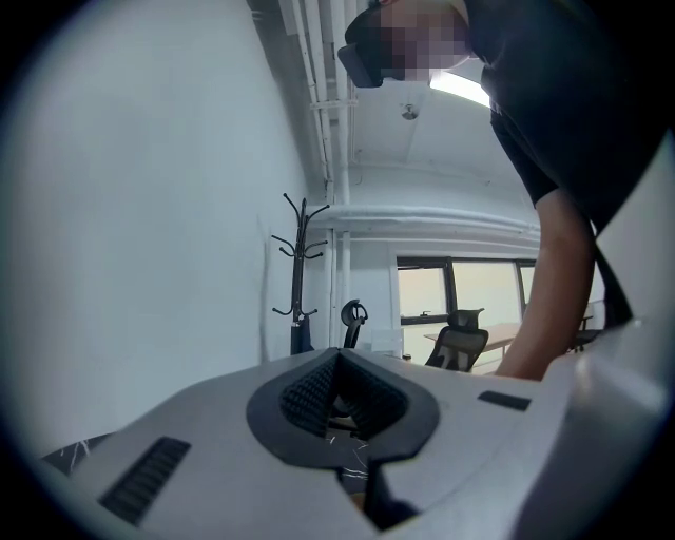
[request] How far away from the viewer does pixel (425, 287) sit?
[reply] About 2.19 metres.
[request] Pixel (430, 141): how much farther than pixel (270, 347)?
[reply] About 0.78 metres.
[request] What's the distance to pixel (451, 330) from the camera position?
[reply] About 1.11 metres.
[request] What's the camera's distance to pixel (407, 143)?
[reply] About 1.87 metres.
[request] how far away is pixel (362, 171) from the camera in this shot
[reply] About 2.09 metres.
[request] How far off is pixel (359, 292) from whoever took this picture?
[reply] About 1.91 metres.
